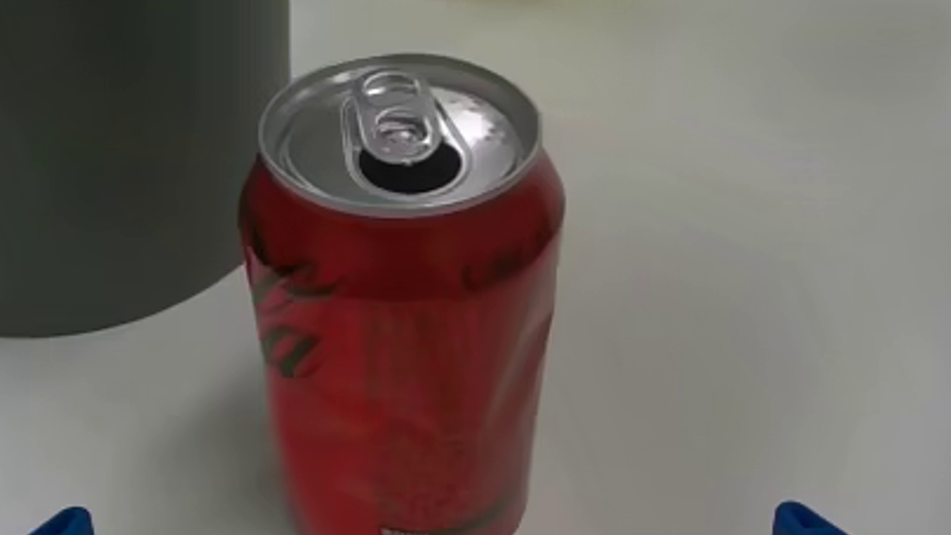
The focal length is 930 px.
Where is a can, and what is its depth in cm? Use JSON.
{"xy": [402, 261], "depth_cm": 16.1}
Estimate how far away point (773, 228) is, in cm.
35.0
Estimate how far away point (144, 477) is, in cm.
26.2
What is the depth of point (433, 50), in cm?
45.1
